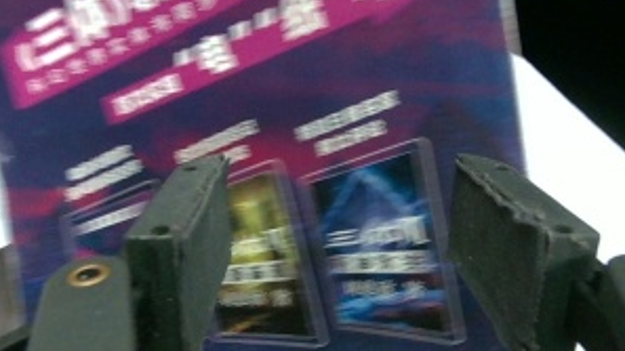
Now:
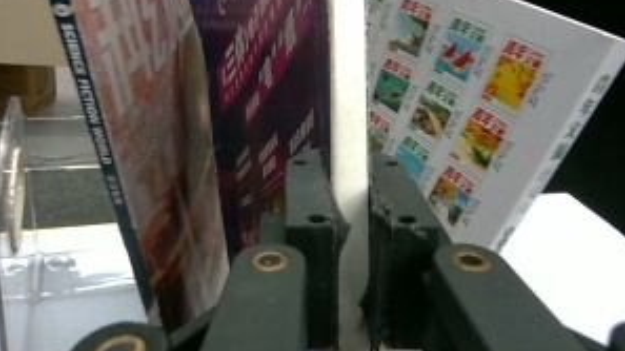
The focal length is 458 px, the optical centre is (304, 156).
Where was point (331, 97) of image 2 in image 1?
moved
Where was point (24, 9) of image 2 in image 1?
out of view
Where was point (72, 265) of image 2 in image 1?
out of view
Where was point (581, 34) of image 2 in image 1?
out of view
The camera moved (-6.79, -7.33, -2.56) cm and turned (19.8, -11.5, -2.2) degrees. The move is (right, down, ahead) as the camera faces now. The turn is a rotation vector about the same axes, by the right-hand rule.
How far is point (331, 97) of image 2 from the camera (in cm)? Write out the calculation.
In image 1: it moved, so can't triangulate
Estimated depth ≈ 9.3 cm
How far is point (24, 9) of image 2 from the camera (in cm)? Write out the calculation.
In image 1: out of view, so can't triangulate
Estimated depth ≈ 127.1 cm
